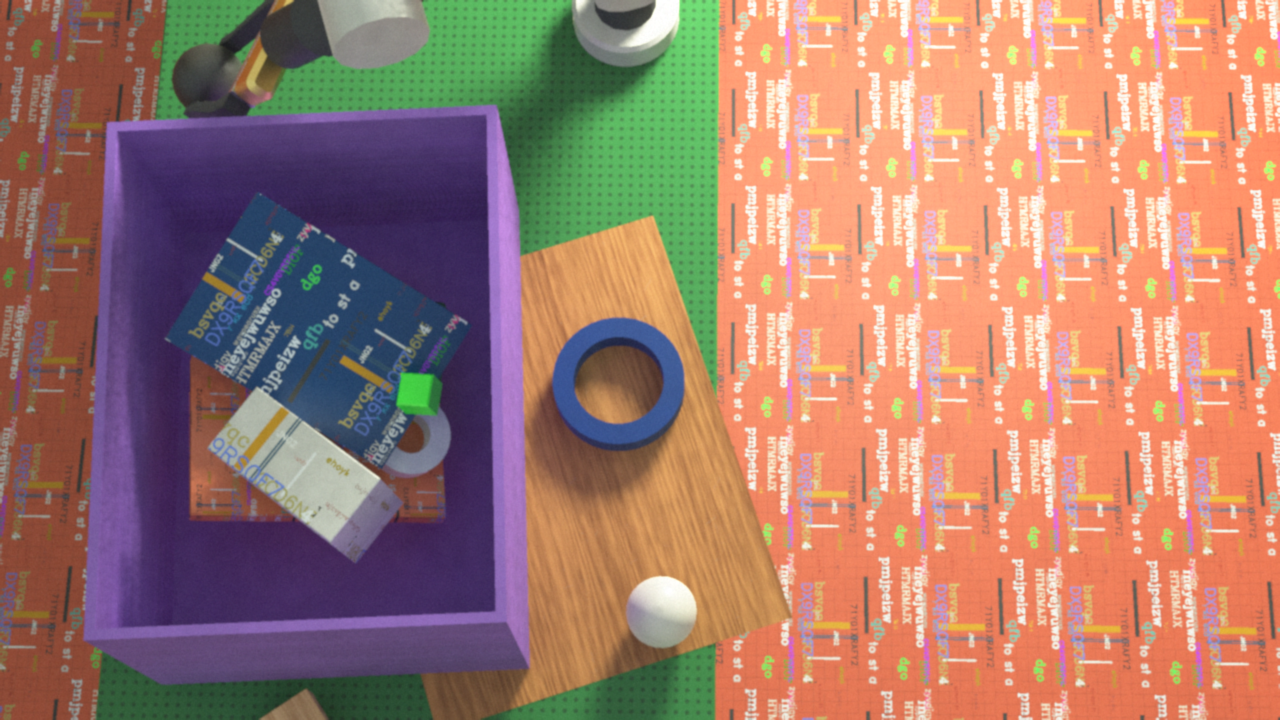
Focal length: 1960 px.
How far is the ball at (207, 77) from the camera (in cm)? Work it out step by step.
Real size ≈ 4.9 cm
Edges: (200, 44), (212, 100)
Size in the image = √((212 - 200)² + (100 - 44)²) = 57 px
Distance = focal length × real size / size in the image = 1960 × 4.9 / 57 = 168.5 cm
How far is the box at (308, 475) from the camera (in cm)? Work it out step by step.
Real size ≈ 14.0 cm
Edges: (232, 417), (380, 530)
Size in the image = √((380 - 232)² + (530 - 417)²) = 186 px
Distance = focal length × real size / size in the image = 1960 × 14.0 / 186 = 147.5 cm
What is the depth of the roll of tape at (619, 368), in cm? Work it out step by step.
Real size ≈ 11.5 cm
Edges: (619, 317), (619, 450)
Size in the image = 450 - 317 = 133 px
Distance = focal length × real size / size in the image = 1960 × 11.5 / 133 = 169.5 cm
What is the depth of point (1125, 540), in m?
2.314
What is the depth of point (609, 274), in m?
1.699
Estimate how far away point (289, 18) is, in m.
1.487
